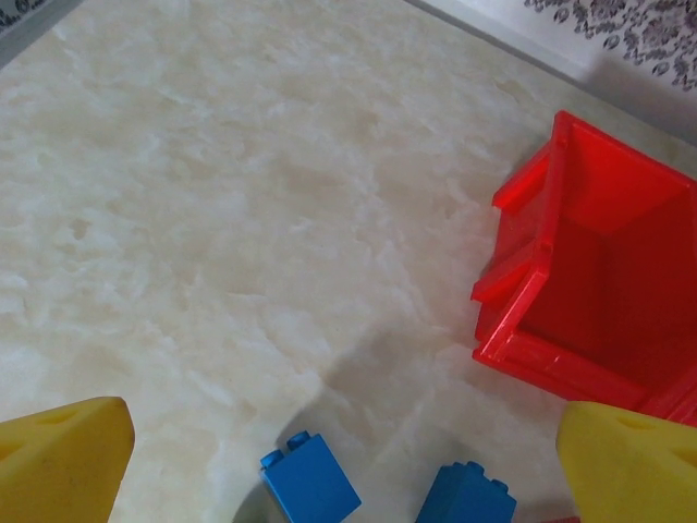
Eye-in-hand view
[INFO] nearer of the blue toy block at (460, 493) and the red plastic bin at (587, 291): The blue toy block
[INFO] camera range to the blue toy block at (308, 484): 7.9 inches
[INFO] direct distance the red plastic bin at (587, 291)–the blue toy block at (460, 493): 8.0 inches
